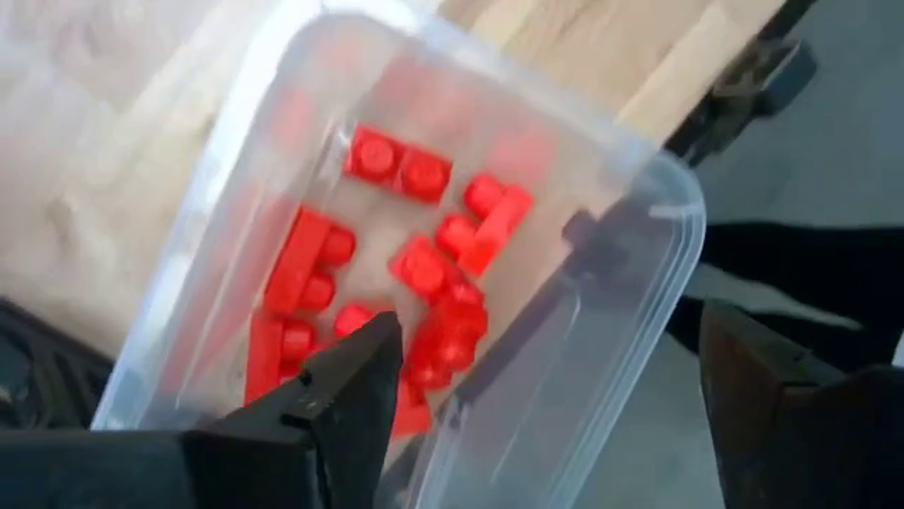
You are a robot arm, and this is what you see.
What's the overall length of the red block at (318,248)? 2.4 inches
